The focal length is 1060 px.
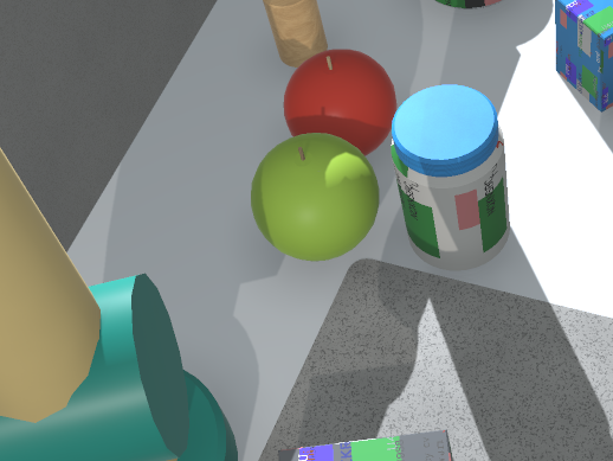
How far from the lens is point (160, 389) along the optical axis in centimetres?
52.5

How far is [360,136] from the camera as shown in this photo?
706 millimetres

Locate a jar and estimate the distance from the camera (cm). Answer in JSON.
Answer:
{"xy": [451, 177], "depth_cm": 60.3}

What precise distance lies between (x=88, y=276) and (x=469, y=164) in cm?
28.9

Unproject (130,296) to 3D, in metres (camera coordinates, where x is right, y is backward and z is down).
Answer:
(-0.085, -0.511, 0.032)

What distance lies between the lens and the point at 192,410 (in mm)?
616

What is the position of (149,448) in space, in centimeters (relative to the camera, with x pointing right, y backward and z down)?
(-7.6, -51.0, 10.5)

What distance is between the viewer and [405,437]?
1.901ft

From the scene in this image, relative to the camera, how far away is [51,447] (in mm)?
503

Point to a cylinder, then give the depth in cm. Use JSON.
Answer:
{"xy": [294, 17], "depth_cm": 77.4}

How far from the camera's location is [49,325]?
462mm

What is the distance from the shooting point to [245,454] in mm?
631

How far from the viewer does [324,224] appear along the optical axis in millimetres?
650

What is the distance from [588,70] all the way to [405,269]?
0.615 ft

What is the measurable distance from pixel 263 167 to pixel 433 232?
11.6 cm
